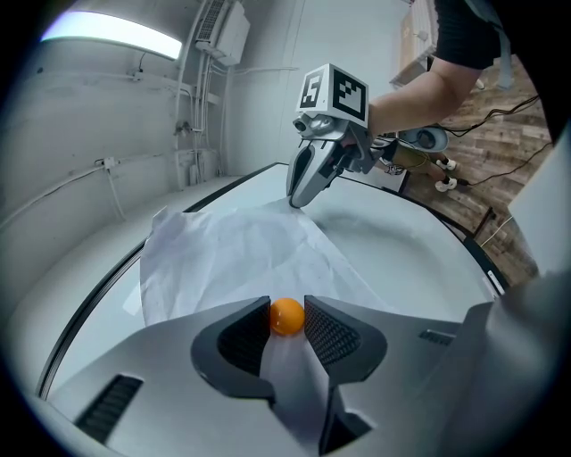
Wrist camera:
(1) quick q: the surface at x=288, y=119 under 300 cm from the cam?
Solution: Yes.
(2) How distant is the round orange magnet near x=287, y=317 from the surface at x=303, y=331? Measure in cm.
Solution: 2.8
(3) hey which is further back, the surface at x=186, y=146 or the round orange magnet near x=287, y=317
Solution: surface at x=186, y=146
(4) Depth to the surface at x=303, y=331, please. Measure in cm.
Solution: 10.9
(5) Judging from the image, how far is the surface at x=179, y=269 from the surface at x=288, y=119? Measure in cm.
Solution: 226.6
